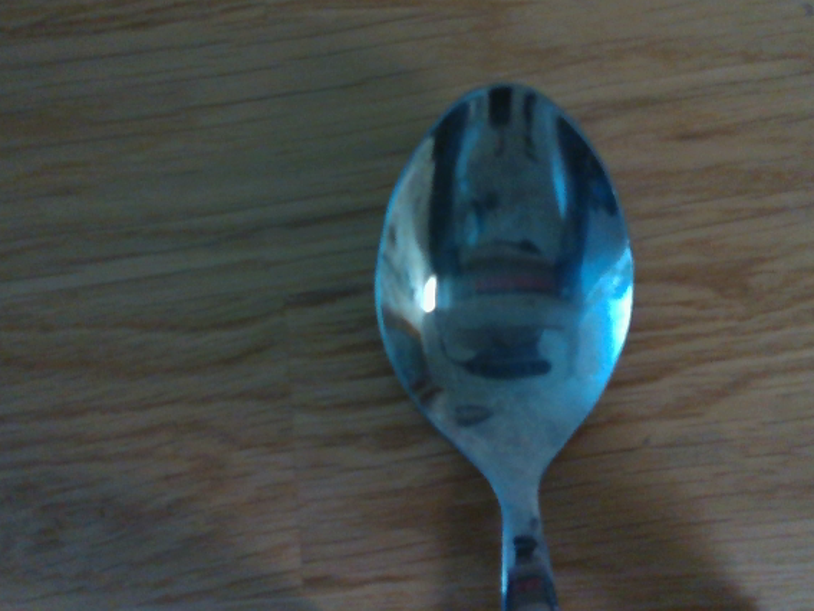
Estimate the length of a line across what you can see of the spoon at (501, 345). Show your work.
Actual size ≈ 3.5 cm
Edges: (379, 323), (613, 366)
Size in the image = √((613 - 379)² + (366 - 323)²) = 238 px
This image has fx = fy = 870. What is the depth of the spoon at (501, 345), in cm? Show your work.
Distance from the camera = focal length × actual size / size in the image = 870 × 3.5 / 238 = 12.8 cm
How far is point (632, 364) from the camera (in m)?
0.147
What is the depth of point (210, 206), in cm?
14.9
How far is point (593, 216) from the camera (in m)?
0.129
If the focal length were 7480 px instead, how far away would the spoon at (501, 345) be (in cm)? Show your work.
Distance from the camera = focal length × actual size / size in the image = 7480 × 3.5 / 238 = 110.0 cm
